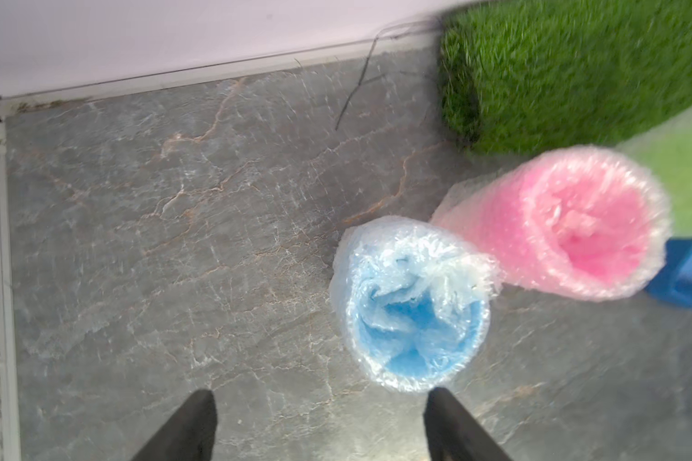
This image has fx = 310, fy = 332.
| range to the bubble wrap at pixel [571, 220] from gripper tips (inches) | 9.4 |
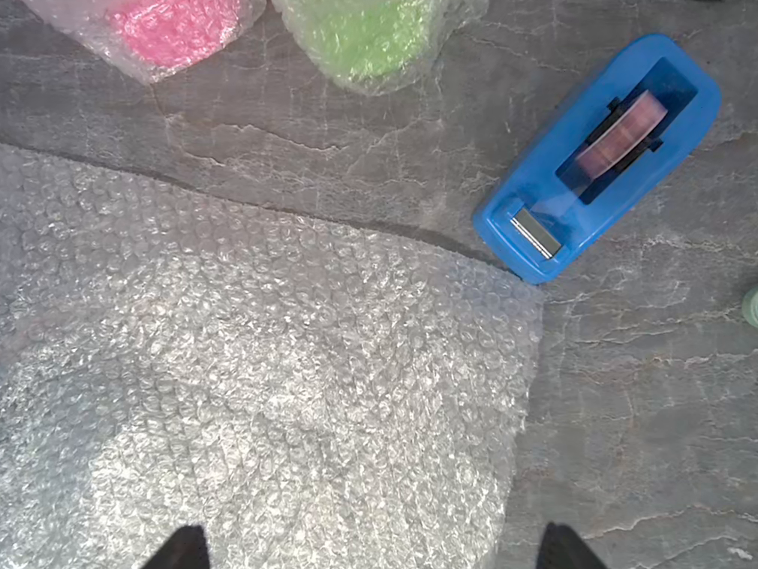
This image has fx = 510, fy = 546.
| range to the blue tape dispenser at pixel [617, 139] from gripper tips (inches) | 8.0 |
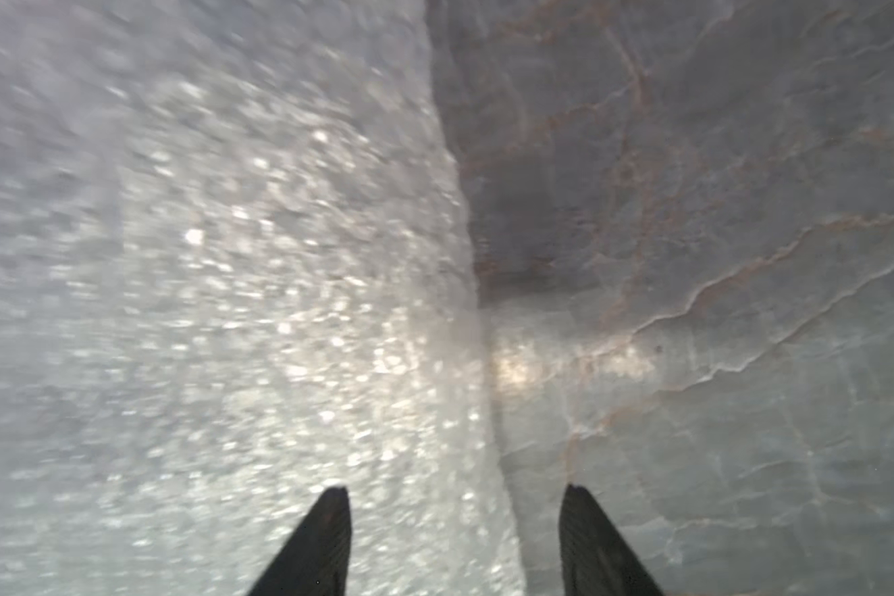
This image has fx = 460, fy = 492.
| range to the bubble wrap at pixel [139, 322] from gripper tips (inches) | 4.7 |
